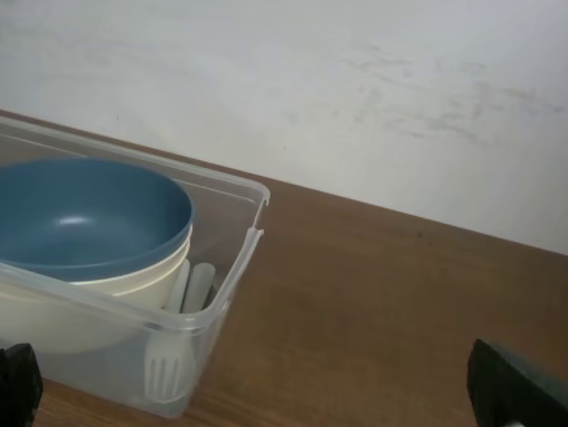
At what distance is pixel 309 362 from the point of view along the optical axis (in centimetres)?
33.6

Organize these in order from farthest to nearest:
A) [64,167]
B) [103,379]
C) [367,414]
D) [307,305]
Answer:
[307,305] > [64,167] > [367,414] > [103,379]

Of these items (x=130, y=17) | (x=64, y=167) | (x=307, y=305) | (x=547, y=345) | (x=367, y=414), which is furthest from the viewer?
(x=130, y=17)

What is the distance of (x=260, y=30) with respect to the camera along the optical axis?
55.1 centimetres

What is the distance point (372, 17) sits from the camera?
0.528 m

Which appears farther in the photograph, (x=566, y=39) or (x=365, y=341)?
(x=566, y=39)

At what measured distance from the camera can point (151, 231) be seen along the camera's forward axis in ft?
1.178

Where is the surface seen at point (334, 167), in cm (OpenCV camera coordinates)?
(7.2, -6.7, 62.1)

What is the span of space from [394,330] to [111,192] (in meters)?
0.285

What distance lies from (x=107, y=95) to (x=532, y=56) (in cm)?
57.1

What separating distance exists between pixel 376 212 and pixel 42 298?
47.6 cm

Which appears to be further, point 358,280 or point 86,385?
point 358,280

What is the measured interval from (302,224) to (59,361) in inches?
13.19

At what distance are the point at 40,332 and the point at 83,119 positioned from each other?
49.7 cm

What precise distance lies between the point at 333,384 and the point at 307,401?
0.093 ft

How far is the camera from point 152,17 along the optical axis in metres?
0.561

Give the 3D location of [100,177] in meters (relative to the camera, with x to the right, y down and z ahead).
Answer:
(-0.163, -0.032, 0.361)

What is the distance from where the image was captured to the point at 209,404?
0.923 feet

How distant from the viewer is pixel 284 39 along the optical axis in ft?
1.812

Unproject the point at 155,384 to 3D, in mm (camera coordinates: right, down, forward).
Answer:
(-77, 102, 244)

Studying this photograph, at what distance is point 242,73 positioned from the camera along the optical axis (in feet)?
1.899

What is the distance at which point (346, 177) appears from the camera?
2.052 feet

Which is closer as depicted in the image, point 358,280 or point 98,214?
point 98,214
